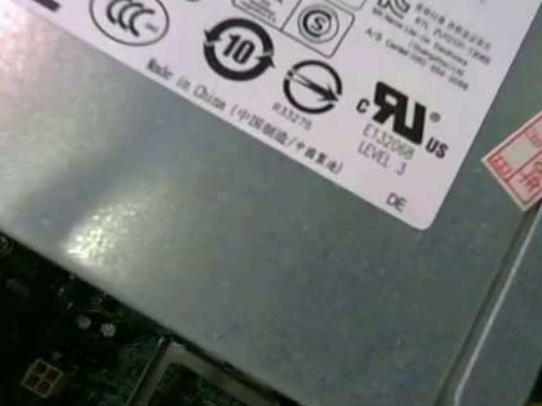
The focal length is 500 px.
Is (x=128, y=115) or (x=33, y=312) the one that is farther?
(x=33, y=312)

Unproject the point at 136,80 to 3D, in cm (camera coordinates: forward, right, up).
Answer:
(5.0, -1.3, 1.2)

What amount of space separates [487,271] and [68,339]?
16.7 centimetres

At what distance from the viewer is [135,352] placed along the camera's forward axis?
179 millimetres

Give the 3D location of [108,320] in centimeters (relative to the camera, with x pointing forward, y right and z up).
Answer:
(18.2, -5.9, -4.3)

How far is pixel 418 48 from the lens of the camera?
0.052m

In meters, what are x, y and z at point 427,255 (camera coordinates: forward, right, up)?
(0.046, 0.015, -0.005)

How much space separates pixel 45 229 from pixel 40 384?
0.142 m

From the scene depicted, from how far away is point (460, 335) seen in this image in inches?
1.76

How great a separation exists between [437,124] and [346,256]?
0.017m

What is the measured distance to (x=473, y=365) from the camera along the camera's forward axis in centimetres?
4.4

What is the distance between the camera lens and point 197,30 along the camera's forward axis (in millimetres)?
51

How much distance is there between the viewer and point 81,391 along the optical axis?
17.5 cm

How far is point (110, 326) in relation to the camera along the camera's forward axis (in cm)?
17.4

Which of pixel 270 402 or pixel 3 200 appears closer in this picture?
pixel 3 200

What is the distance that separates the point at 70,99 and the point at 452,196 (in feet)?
0.125

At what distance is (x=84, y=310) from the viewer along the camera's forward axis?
0.597 feet

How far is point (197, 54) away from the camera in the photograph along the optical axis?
0.051m

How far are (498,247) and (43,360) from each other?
0.161 metres
